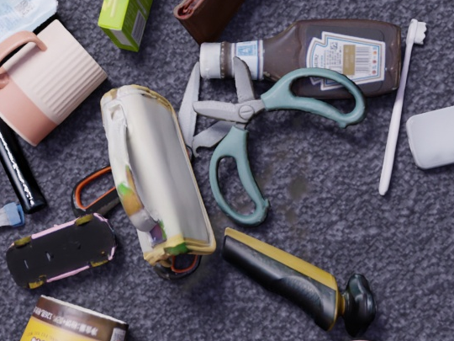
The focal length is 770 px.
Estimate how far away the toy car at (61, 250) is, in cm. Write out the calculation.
Opposite edges: (9, 270), (113, 232)
Physical size across the view ≈ 11.5 cm
Size in the image = sqrt((113 - 9)^2 + (270 - 232)^2) = 111 px
Depth = focal length * physical size / size in the image = 770 * 11.5 / 111 = 79.8 cm
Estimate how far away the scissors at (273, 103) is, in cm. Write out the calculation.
Opposite edges: (209, 166), (364, 116)
Physical size across the view ≈ 16.1 cm
Size in the image = sqrt((364 - 209)^2 + (166 - 116)^2) = 163 px
Depth = focal length * physical size / size in the image = 770 * 16.1 / 163 = 76.1 cm
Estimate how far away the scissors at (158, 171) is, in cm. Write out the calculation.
Opposite edges: (133, 84), (187, 275)
Physical size across the view ≈ 20.5 cm
Size in the image = sqrt((187 - 133)^2 + (275 - 84)^2) = 198 px
Depth = focal length * physical size / size in the image = 770 * 20.5 / 198 = 79.7 cm
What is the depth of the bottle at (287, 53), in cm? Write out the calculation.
Opposite edges: (199, 59), (402, 59)
Physical size across the view ≈ 20.2 cm
Size in the image = 402 - 199 = 203 px
Depth = focal length * physical size / size in the image = 770 * 20.2 / 203 = 76.6 cm
